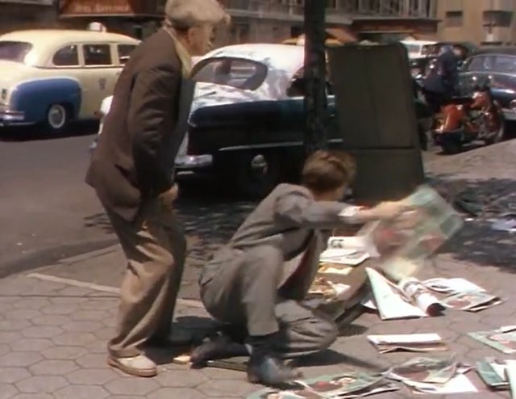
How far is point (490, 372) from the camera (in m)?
4.895
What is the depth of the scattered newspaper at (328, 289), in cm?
578.1
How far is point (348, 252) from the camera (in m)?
6.410
